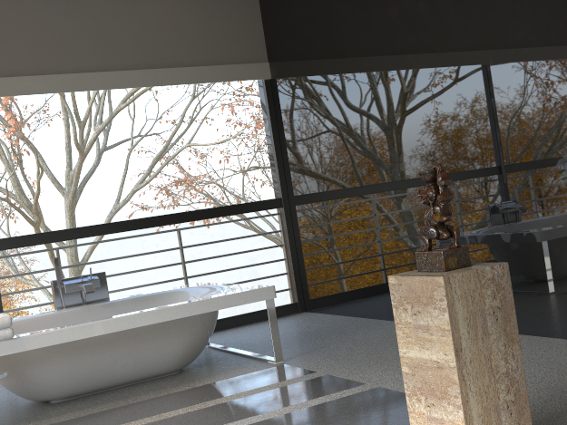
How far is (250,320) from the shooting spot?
7.22 m

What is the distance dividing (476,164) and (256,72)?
9.44 ft

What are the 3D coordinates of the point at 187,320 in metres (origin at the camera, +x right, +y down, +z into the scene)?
(-0.62, 0.69, 5.18)

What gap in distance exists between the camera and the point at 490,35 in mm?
4807

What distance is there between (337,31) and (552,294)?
278cm

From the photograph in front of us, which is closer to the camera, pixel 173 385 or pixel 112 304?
pixel 173 385

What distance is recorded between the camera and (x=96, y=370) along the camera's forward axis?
197 inches

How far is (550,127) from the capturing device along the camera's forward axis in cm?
449

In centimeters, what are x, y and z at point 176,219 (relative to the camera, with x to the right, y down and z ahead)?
(-92, 6, 697)

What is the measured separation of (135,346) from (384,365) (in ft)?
5.12

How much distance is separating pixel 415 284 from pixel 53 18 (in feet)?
15.7

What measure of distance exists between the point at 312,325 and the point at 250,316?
33.1 inches

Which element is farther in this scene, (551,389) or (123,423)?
(123,423)

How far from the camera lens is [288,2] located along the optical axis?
6938mm

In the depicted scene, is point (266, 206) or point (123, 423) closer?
point (123, 423)

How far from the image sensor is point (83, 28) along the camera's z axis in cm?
668

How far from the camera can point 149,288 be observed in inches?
332

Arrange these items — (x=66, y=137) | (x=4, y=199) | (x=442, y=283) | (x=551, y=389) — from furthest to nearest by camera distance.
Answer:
(x=66, y=137), (x=4, y=199), (x=551, y=389), (x=442, y=283)

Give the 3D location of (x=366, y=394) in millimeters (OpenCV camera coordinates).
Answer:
(422, 921, 4055)

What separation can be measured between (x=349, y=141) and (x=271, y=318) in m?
1.81

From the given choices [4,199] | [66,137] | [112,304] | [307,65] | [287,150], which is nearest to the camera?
[112,304]

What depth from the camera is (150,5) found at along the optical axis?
695cm

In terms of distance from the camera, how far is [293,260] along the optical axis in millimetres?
7427
